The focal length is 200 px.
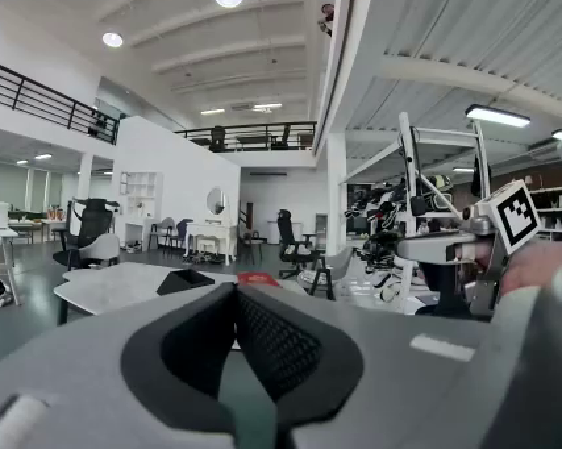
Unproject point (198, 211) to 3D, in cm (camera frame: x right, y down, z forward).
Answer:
(-187.9, -26.6, 426.3)

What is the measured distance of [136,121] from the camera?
4.127 m

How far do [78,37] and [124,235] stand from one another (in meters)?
5.589

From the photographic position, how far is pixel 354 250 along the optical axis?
2082 mm

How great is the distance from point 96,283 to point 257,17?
6746mm

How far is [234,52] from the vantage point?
185.58 inches

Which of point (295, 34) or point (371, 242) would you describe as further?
point (295, 34)

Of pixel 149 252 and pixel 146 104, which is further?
pixel 146 104

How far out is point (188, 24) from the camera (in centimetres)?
349.1

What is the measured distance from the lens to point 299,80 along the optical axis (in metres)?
6.511

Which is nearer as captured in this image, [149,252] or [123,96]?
[149,252]

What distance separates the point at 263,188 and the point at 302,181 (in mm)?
1182

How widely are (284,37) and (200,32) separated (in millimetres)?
2655

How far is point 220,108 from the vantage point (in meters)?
7.588

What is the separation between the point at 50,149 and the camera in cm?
270.8

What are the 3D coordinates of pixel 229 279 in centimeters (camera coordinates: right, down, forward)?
(-30.5, 35.0, 120.3)

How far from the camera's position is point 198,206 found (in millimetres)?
4256

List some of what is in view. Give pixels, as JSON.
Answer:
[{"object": "box", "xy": [186, 279]}, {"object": "lid", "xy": [255, 279]}]
